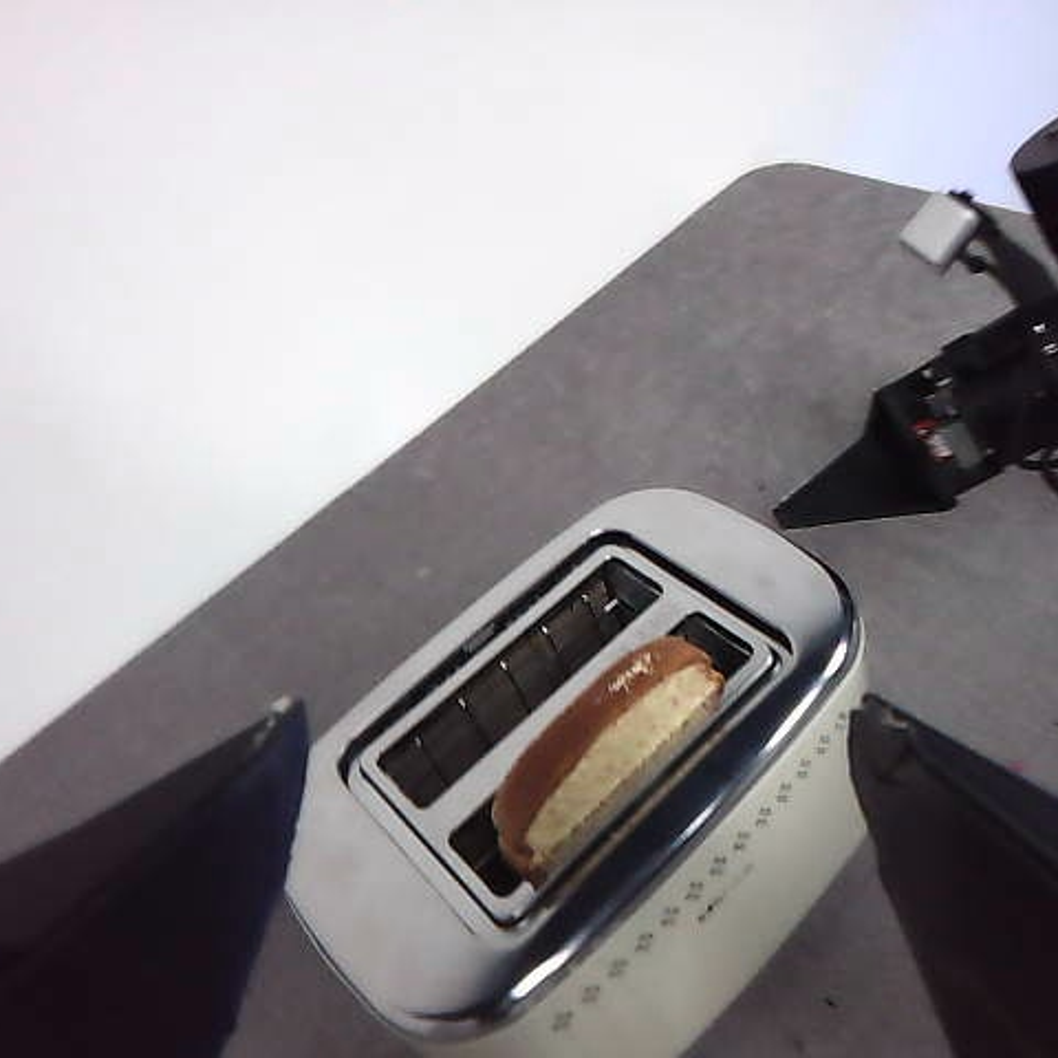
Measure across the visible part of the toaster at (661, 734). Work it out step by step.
Physical size ~ 24.6 cm
Edge pixels: (380, 1016), (827, 568)
Apparent size = sqrt((827 - 380)**2 + (1016 - 568)**2) = 633 px
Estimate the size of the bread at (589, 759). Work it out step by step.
Physical size ~ 10.2 cm
Edge pixels: (501, 848), (699, 650)
Apparent size = sqrt((699 - 501)**2 + (848 - 650)**2) = 280 px
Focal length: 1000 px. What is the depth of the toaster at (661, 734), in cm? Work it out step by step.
Distance from the camera = focal length * physical size / apparent size = 1000 * 24.6 / 633 = 38.9 cm
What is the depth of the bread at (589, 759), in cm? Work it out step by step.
Distance from the camera = focal length * physical size / apparent size = 1000 * 10.2 / 280 = 36.4 cm
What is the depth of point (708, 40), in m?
0.904
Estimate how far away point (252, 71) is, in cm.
63.8
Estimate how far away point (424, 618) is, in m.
0.707
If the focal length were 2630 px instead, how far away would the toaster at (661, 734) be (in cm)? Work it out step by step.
Distance from the camera = focal length * physical size / apparent size = 2630 * 24.6 / 633 = 102.2 cm
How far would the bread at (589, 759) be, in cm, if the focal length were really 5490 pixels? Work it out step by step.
Distance from the camera = focal length * physical size / apparent size = 5490 * 10.2 / 280 = 200.0 cm
